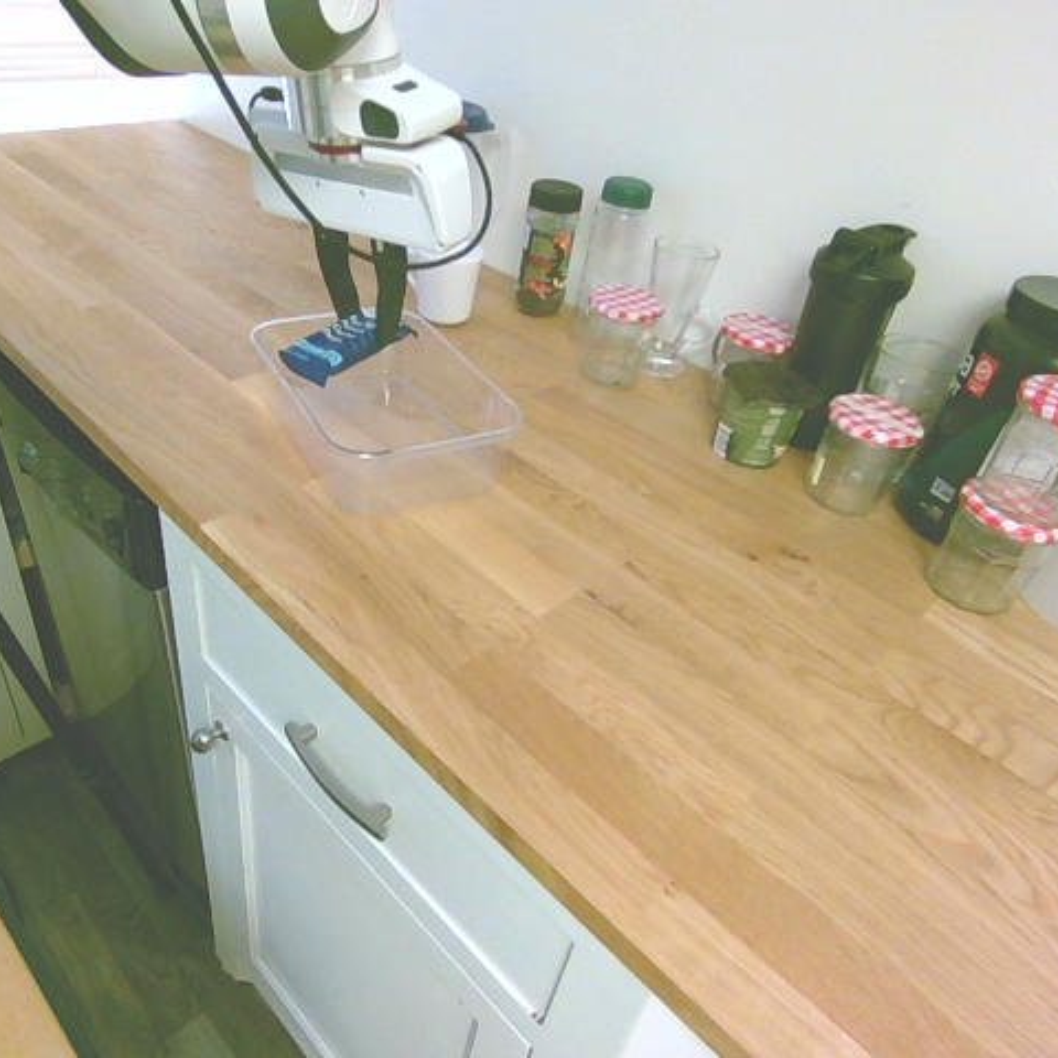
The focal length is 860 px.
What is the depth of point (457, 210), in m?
0.626
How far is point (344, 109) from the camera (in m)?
0.592
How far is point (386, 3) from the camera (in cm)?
58.2
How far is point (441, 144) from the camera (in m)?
0.607
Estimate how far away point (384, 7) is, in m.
0.582
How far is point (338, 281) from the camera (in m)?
0.723
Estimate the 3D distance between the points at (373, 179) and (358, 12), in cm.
12.7
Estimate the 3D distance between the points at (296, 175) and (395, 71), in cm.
11.8
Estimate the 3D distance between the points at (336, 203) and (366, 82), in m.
0.100
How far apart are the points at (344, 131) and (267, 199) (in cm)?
13.4
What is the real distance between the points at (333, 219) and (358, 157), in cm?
6.0
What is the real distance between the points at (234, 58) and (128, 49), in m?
0.074
